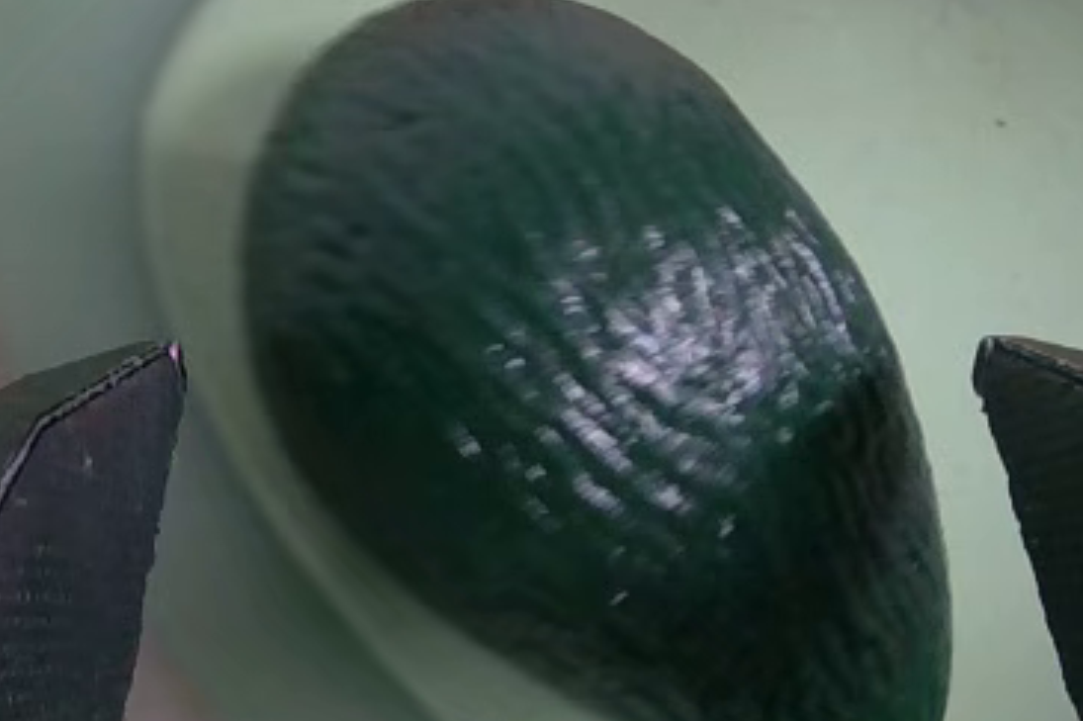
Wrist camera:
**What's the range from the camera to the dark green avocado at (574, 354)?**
10.0cm

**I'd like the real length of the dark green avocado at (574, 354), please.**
8.7cm

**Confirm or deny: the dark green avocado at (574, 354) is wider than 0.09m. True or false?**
false

